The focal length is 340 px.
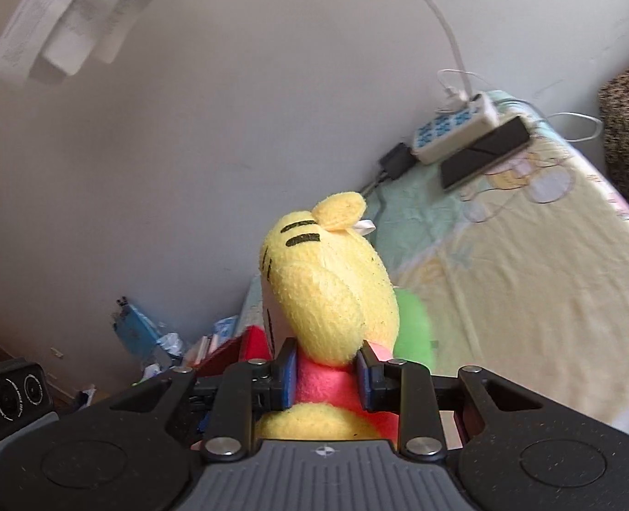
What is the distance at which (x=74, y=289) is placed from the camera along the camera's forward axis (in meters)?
1.095

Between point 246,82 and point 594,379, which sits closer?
point 594,379

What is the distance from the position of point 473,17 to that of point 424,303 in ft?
1.725

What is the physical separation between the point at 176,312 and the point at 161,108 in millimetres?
687

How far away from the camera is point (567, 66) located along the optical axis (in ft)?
1.553

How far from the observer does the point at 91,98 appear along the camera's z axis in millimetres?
629

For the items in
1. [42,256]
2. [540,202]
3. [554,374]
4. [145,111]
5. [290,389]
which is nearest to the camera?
[290,389]

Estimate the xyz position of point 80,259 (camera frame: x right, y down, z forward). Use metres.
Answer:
(-0.812, 0.008, 0.984)

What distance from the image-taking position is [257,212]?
80.6cm

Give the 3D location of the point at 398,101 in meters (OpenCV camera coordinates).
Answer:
(0.160, -0.300, 0.602)

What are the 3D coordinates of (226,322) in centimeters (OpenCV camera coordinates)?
(-25.3, 19.0, 94.5)

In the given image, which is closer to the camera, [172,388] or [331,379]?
[172,388]

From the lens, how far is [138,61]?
576mm

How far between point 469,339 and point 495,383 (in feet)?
0.863

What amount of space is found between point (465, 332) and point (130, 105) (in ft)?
2.562

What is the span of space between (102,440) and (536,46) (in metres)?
0.773

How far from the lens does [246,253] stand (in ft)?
2.916

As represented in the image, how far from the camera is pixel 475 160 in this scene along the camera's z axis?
1.519 feet

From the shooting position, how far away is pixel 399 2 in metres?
0.475

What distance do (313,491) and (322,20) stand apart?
0.662 meters

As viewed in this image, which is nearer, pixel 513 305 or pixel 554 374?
pixel 554 374

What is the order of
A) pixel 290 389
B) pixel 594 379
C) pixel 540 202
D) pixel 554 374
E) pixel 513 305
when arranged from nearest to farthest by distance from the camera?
pixel 290 389 → pixel 594 379 → pixel 554 374 → pixel 513 305 → pixel 540 202

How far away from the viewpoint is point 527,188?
0.356 m
